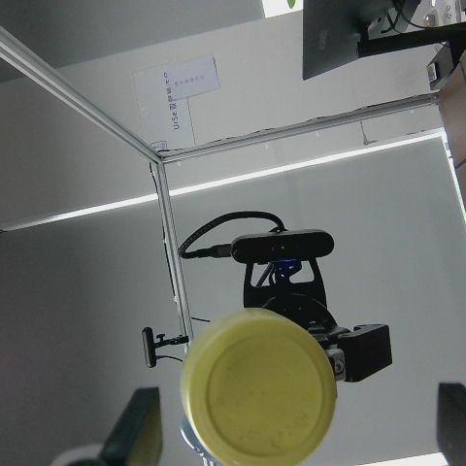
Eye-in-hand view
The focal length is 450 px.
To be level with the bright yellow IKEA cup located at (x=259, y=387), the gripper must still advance 4.0 cm.
